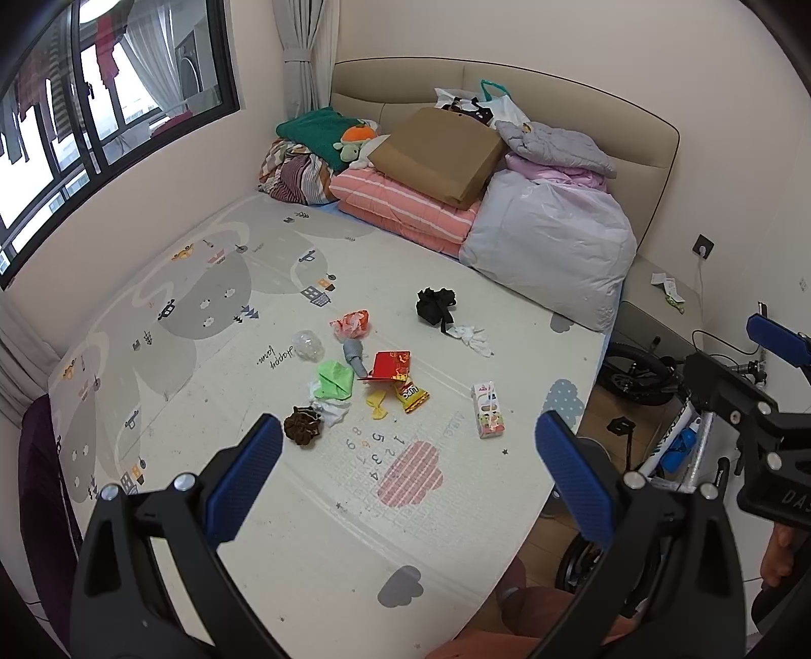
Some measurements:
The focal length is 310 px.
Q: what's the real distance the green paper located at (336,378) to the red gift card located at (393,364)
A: 14.0 cm.
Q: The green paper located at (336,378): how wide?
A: 8.2 cm.
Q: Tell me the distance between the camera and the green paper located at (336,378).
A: 71.7 cm.
